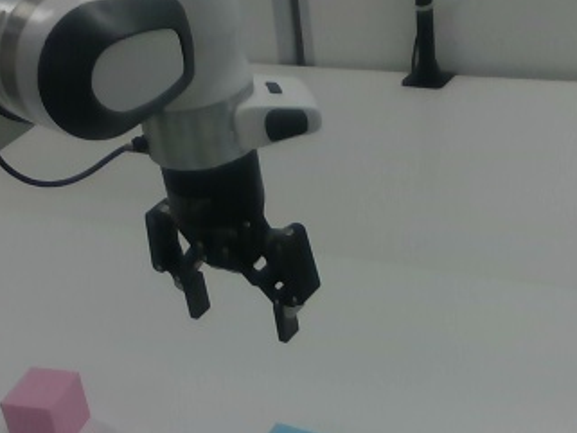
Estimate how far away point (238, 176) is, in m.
0.802
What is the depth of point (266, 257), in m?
0.869
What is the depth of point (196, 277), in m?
0.918
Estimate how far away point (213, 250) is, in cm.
86.4
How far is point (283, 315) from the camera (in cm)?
86.8
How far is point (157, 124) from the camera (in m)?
0.771
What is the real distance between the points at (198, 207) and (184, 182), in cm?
2.2
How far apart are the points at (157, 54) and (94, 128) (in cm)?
6.2
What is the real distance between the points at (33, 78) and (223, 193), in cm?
18.1
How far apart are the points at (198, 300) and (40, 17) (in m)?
0.319
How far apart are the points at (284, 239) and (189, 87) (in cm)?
13.9
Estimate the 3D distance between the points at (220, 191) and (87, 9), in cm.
18.1
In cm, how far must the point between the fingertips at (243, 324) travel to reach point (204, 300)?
4.5
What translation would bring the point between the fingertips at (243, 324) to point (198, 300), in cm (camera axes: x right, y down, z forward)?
-3.9, -2.0, 1.4
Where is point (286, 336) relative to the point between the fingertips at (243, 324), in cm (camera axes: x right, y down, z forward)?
3.6, 1.0, -3.3
